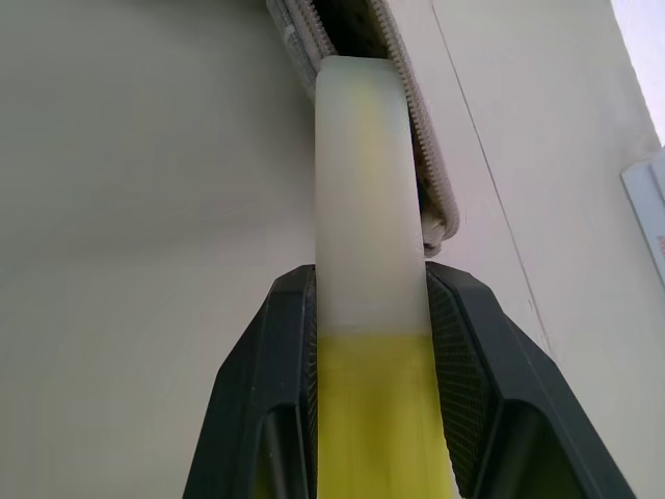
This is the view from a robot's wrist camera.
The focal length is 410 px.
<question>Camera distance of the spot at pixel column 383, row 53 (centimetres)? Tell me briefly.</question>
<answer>The distance between the lens and the spot at pixel column 383, row 53 is 11 centimeters.</answer>
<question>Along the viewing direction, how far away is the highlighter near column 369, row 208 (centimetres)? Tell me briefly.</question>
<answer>The highlighter near column 369, row 208 lies at roughly 9 centimeters from the camera.</answer>
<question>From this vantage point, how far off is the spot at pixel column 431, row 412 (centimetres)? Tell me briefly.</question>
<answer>The spot at pixel column 431, row 412 sits 8 centimeters from the camera.</answer>
